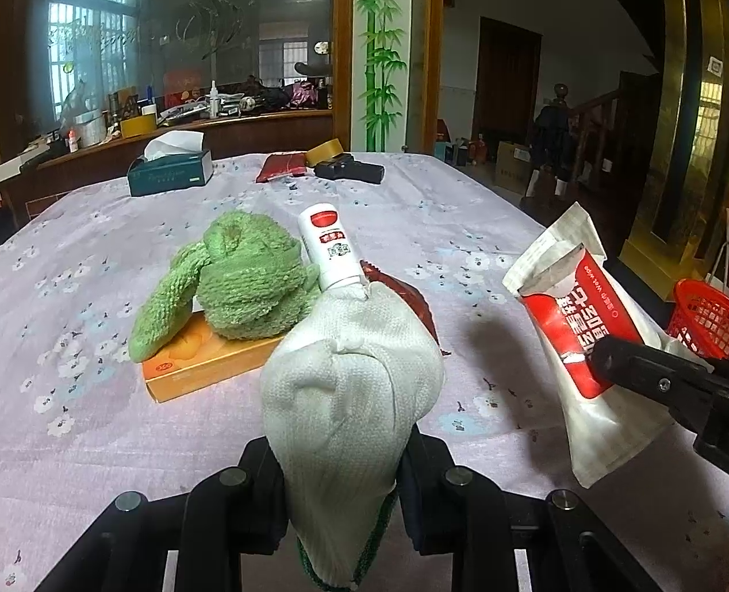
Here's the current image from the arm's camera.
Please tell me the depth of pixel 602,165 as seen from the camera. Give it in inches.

Roughly 101.1 in from the viewpoint.

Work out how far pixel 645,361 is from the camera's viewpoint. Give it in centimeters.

Its depth is about 9.9 cm.

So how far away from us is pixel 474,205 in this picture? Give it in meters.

Depth: 0.476 m.

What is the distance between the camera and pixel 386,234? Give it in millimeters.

377 mm.

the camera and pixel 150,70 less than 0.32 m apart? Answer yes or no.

no

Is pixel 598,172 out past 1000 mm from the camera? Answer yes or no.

yes

